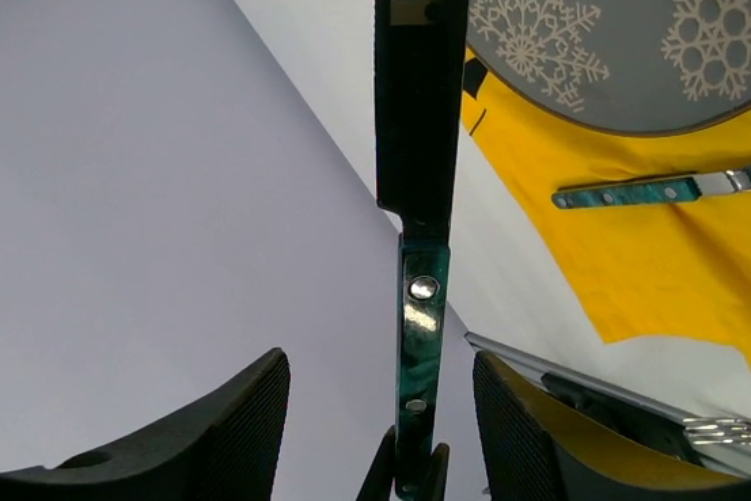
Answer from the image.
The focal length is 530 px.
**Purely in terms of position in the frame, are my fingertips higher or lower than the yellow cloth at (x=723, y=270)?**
lower

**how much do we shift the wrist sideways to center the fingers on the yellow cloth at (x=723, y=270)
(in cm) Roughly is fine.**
17 cm right

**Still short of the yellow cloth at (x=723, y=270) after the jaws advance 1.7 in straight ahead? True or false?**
true

